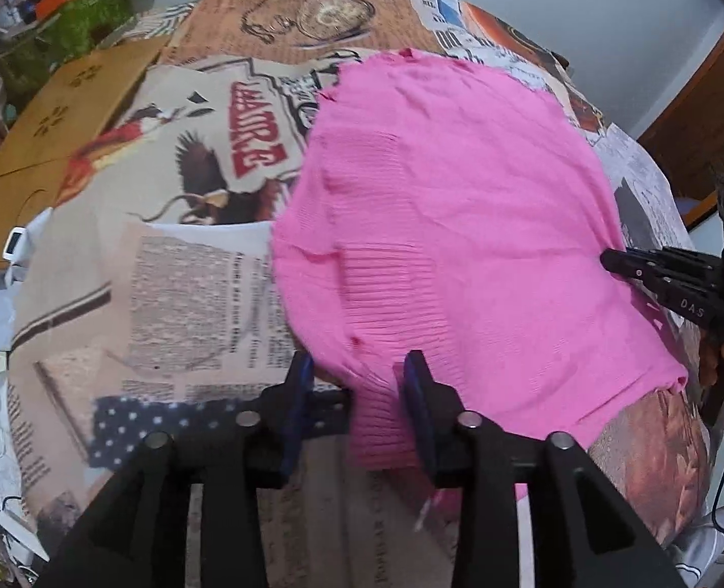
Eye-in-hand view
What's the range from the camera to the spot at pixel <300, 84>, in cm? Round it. 27
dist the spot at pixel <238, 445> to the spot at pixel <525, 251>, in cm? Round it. 17
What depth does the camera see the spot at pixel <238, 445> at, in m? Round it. 0.07
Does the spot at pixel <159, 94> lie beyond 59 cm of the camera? No.
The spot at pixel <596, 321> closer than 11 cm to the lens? No.
